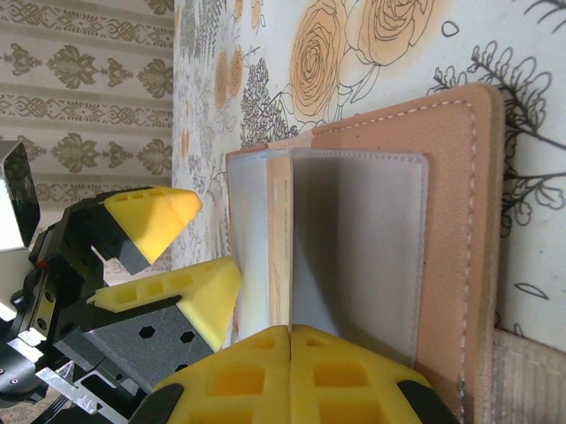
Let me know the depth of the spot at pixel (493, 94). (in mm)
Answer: 54 millimetres.
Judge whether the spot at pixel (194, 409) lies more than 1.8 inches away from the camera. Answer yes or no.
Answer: Yes.
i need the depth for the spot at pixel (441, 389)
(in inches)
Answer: 2.6 inches.
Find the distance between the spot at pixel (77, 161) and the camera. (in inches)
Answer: 23.5 inches.
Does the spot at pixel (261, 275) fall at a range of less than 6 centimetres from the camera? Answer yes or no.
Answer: No.
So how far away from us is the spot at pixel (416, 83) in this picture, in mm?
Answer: 76 millimetres.
